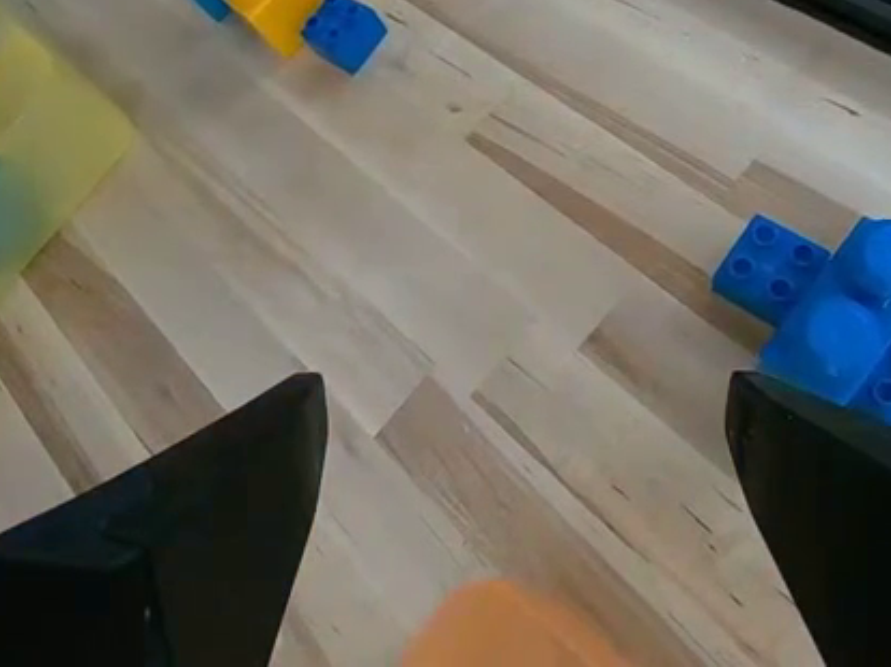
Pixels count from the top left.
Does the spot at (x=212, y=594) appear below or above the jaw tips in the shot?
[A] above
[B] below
[B]
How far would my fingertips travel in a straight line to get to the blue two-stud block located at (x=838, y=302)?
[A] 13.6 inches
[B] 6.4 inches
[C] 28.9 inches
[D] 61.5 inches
[B]
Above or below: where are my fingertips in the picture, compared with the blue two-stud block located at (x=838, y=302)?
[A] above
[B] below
[B]
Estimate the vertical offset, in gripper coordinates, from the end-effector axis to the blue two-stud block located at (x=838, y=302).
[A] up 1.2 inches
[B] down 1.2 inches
[B]
